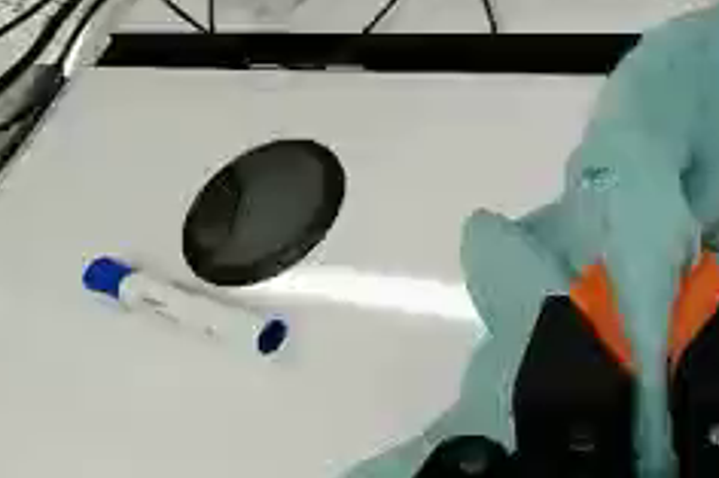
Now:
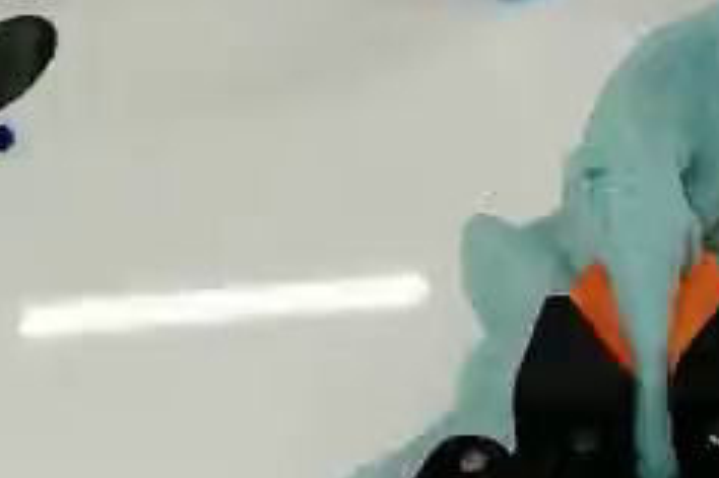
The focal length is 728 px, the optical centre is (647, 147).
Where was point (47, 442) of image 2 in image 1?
out of view
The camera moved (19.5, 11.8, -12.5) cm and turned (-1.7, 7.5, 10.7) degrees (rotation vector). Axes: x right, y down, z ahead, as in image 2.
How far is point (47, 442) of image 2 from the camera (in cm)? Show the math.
In image 1: out of view, so can't triangulate
Depth: about 33.0 cm
